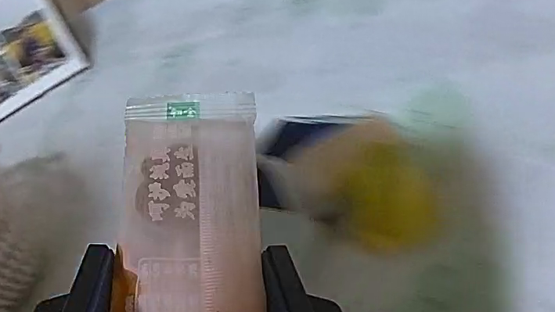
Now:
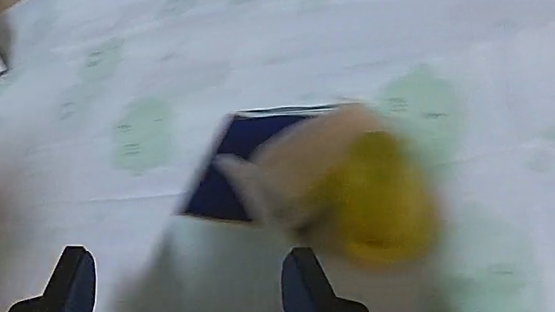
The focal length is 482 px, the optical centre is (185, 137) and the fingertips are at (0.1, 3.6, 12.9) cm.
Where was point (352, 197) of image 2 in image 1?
[367, 196]
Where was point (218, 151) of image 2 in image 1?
[266, 152]
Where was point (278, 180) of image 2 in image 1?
[307, 179]
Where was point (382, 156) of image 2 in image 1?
[394, 163]
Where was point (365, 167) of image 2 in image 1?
[378, 172]
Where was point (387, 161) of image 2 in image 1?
[398, 167]
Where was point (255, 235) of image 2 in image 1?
[288, 223]
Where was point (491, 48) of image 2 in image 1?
[509, 66]
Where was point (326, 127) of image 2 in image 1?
[348, 136]
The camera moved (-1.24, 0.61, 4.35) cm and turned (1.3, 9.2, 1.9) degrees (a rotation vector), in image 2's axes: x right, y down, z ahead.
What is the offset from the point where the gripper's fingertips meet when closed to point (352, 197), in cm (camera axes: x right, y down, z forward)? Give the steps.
In image 1: (367, 196)
Lens distortion: small
With the camera's turn undone = (367, 196) rotated by (-1.3, -9.2, -1.9) degrees = (285, 200)
Parallax in x = 285 - 352 = -67 px
Pixels from centre = 285 - 185 = 100 px
Depth = (focal length * move right - pixels from centre * move ahead) / parallax = (482 * (-1.24) - 100 * 4.35) / (-67) = (-597.68 - 435) / (-67) = -1032.68 / (-67) = 15.4 cm
Right of the camera ~ 5.6 cm
Down from the camera ~ 2.0 cm
Offset = (right, down, depth) - fingertips = (5.6, 2.0, 15.4) - (0.1, 3.6, 12.9) = (5.5, -1.6, 2.5) cm
Would the fingertips close on that exact spot? no
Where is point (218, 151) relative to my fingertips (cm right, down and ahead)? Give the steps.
In image 1: (266, 152)
Lens distortion: small
With the camera's turn undone = (266, 152) rotated by (-1.3, -9.2, -1.9) degrees = (189, 161)
Parallax in x = 189 - 218 = -29 px
Pixels from centre = 189 - 185 = 4 px
Depth = (focal length * move right - pixels from centre * move ahead) / parallax = (482 * (-1.24) - 4 * 4.35) / (-29) = (-597.68 - 17.4) / (-29) = -615.08 / (-29) = 21.2 cm
Right of the camera = (x - centre x) * depth / focal length = (218 - 185) * 21.2 / 482 = 1.5 cm
Down from the camera = (y - centre y) * depth / focal length = (151 - 137) * 21.2 / 482 = 0.6 cm
Offset = (right, down, depth) - fingertips = (1.5, 0.6, 21.2) - (0.1, 3.6, 12.9) = (1.4, -3.0, 8.3) cm
Would the fingertips close on that exact spot? no
